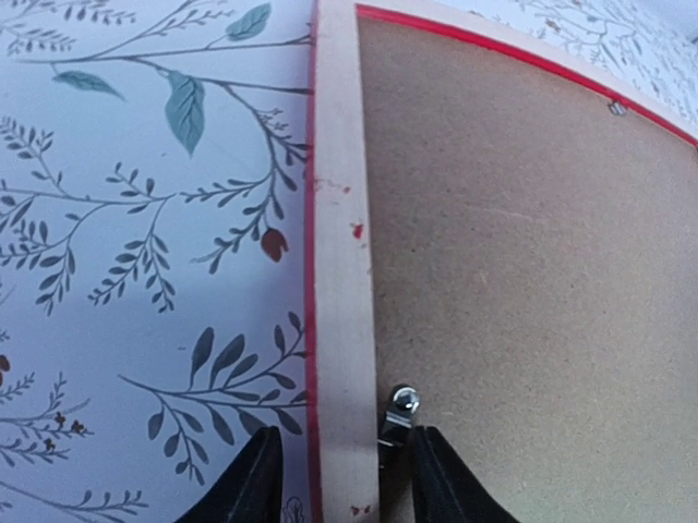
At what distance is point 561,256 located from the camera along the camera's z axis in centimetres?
13.5

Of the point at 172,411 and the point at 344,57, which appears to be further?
the point at 344,57

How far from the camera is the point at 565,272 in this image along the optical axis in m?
0.134

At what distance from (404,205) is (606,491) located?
0.158 meters

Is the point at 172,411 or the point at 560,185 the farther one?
the point at 560,185

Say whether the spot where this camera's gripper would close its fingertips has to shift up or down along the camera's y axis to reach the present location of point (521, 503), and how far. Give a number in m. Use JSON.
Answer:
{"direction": "down", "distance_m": 0.041}

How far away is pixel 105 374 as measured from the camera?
0.300 feet

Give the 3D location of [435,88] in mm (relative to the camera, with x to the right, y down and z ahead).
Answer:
(37, -70, 141)

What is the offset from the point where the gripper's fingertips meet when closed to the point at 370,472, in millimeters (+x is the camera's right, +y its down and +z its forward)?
(7, 9, -1)

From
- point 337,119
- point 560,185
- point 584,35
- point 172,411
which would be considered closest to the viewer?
point 172,411

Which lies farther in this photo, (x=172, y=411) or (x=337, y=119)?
(x=337, y=119)

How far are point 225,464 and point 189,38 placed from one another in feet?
0.521

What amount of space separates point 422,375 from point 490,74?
0.137 m

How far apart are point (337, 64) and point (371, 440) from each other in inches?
4.87

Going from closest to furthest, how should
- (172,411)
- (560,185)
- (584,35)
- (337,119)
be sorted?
(172,411) → (337,119) → (560,185) → (584,35)

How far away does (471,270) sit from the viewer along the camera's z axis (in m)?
0.124

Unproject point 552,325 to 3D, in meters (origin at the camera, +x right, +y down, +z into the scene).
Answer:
(0.079, 0.027, 0.127)

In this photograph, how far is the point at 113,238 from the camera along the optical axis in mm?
102

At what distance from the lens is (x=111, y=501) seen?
3.17 inches

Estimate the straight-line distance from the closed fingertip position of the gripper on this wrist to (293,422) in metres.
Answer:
0.018

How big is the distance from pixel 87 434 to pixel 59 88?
12.9cm

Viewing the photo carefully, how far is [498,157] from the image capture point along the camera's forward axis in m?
0.140

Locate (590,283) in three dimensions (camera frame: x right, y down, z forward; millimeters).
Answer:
(105, 12, 136)

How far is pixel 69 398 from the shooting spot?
8.6 centimetres

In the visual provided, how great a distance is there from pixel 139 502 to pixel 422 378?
0.321ft

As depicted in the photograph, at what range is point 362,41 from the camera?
0.139 meters

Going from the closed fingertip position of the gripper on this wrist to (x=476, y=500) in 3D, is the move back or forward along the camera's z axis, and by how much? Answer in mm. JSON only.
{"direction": "back", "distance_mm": 36}
